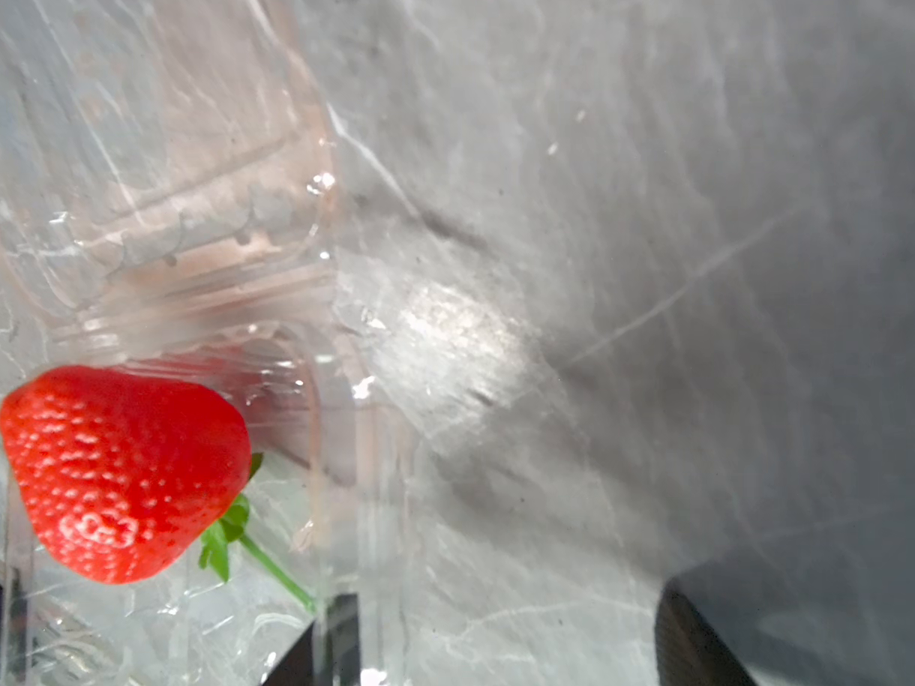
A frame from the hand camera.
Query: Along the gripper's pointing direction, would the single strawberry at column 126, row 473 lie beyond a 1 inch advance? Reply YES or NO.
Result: NO.
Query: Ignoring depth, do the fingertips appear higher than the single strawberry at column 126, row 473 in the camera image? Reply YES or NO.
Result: NO.
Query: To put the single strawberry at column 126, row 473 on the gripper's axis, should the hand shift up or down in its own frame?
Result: Up.
